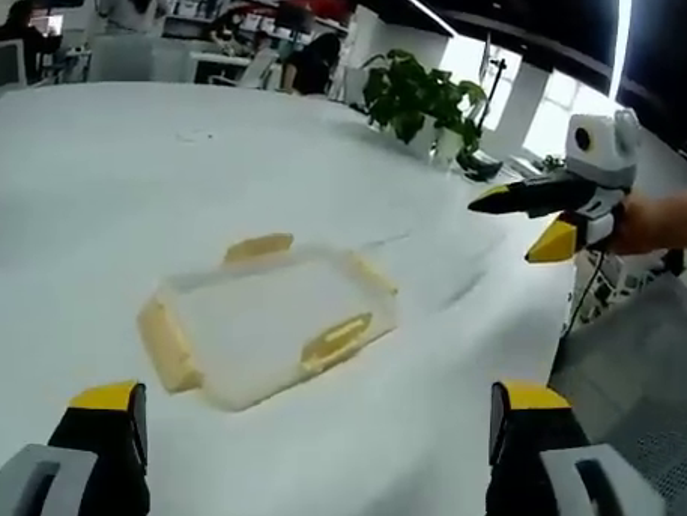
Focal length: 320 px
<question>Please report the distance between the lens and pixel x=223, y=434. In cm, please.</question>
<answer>14.0 centimeters</answer>
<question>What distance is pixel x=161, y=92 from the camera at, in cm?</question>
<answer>69.1 centimeters</answer>
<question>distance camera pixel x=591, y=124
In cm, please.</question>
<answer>21.6 centimeters</answer>
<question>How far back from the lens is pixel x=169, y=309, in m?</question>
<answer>0.190 meters</answer>
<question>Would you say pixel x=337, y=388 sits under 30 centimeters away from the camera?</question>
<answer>yes</answer>
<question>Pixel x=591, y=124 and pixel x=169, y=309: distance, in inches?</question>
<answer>15.5 inches</answer>
